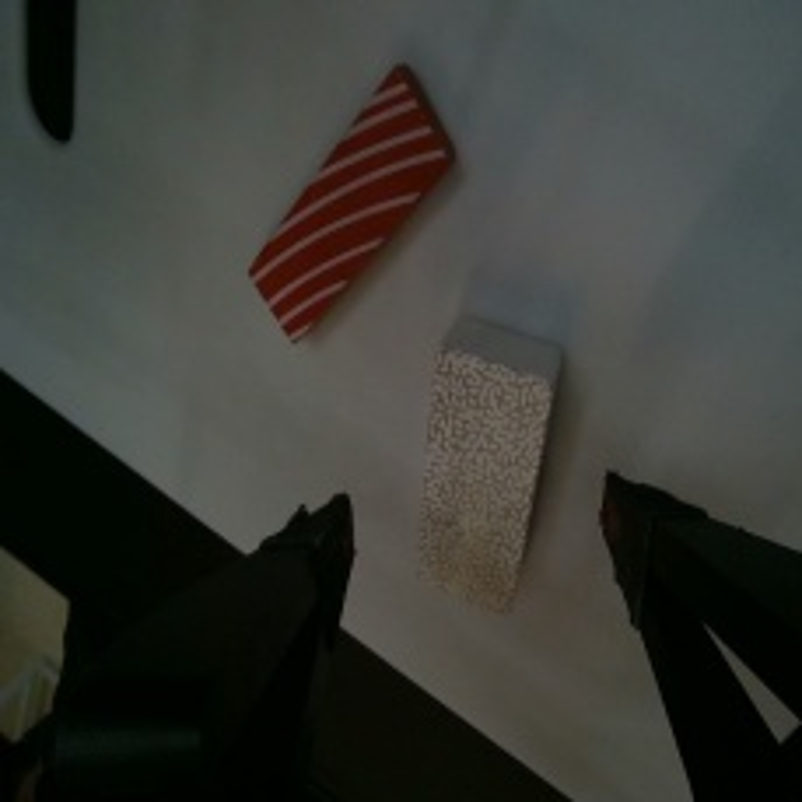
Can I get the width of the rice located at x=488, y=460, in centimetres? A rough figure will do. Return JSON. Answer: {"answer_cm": 4}
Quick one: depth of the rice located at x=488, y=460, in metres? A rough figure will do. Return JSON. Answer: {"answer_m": 0.18}
